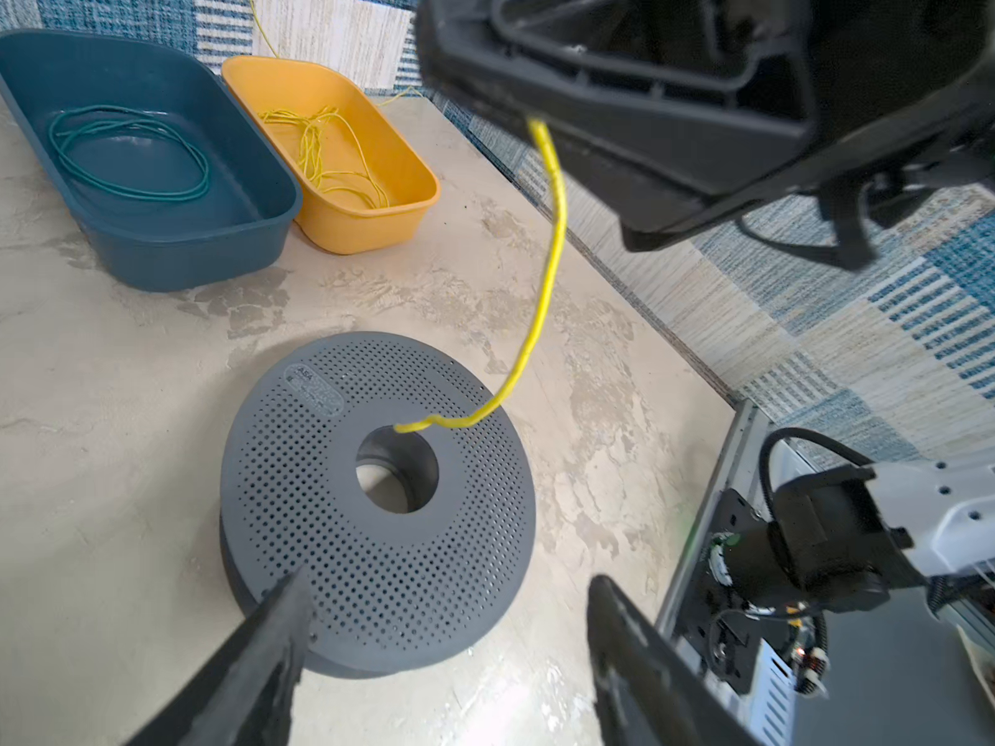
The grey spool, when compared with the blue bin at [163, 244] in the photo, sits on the right.
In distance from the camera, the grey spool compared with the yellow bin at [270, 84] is closer.
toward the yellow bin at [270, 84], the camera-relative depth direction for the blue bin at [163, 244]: farther
